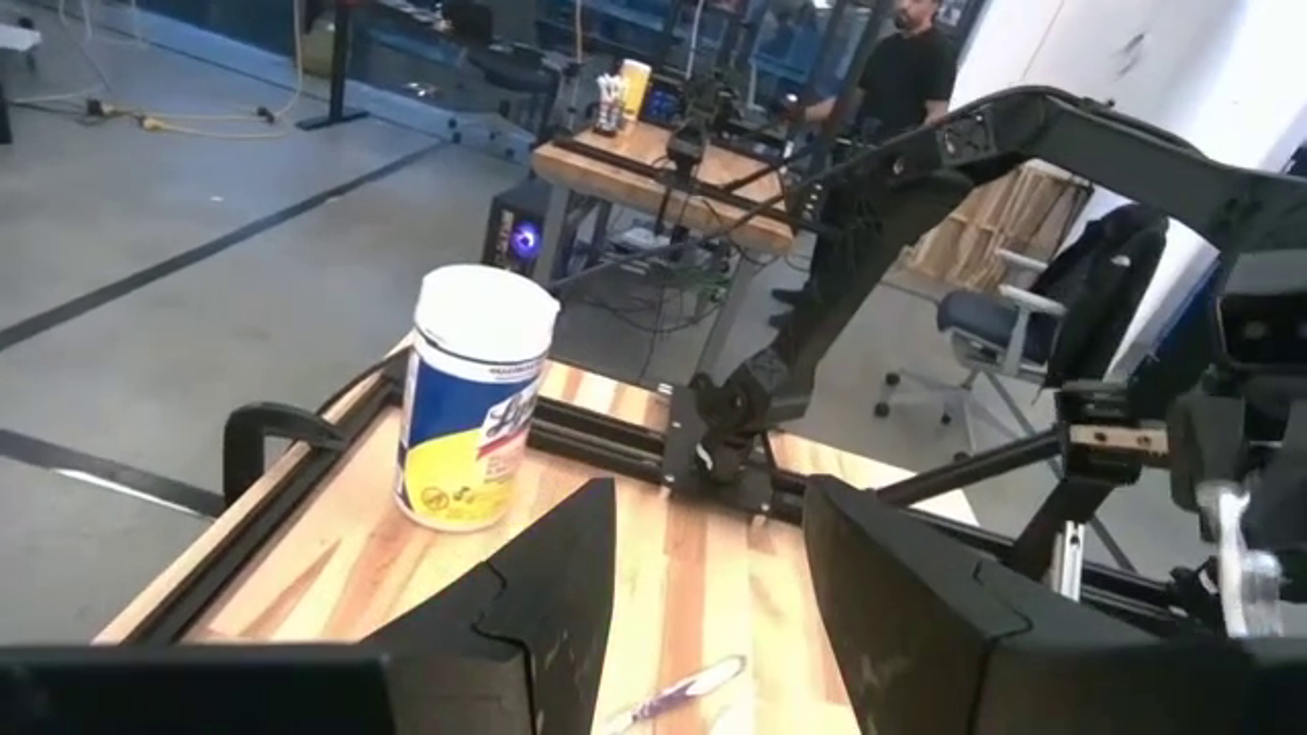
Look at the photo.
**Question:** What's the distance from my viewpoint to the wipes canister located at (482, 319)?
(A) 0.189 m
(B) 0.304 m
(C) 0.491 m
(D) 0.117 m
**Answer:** (C) 0.491 m

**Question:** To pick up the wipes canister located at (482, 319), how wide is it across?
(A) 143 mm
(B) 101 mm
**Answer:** (B) 101 mm

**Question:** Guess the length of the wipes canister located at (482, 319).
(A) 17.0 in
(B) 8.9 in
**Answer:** (B) 8.9 in

